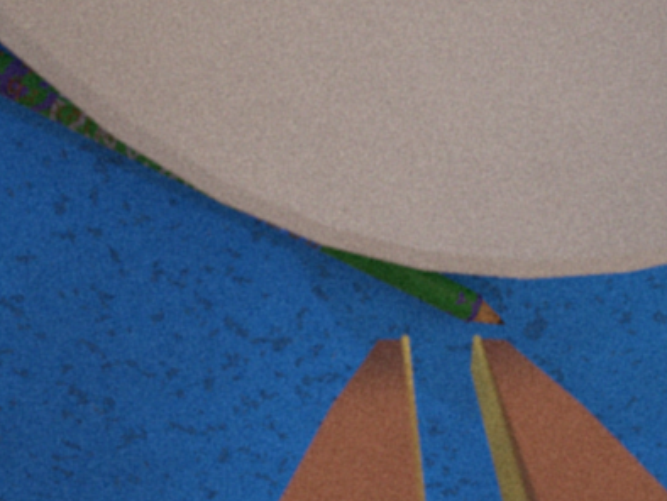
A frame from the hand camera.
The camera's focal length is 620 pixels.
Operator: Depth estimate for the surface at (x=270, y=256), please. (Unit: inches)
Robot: 5.5 in
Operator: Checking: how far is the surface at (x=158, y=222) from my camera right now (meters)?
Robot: 0.136 m
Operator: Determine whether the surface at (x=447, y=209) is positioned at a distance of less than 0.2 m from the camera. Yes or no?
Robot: yes
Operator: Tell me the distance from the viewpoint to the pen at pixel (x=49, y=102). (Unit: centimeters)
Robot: 11.6 cm
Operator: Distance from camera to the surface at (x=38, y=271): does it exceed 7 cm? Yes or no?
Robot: yes
